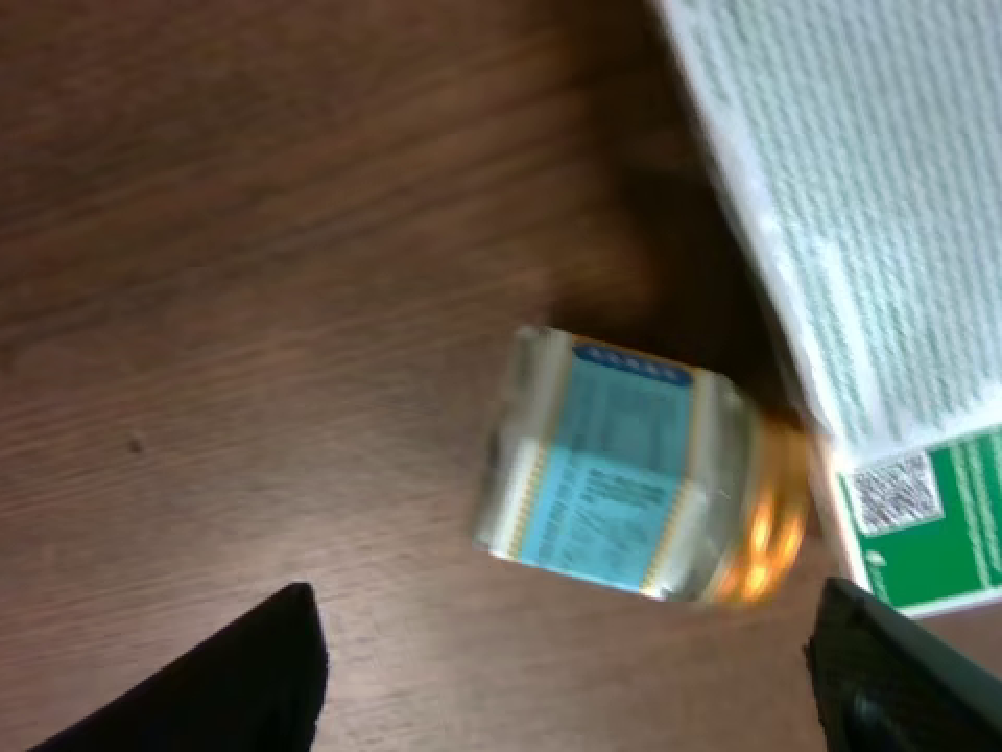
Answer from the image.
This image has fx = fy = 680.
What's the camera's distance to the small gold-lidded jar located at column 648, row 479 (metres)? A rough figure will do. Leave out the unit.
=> 0.10
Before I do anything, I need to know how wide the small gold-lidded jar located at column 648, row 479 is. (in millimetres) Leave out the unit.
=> 37
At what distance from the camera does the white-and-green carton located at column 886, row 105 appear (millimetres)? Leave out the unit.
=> 93
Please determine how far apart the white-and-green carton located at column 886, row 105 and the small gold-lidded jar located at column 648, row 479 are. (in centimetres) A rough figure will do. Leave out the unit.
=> 6
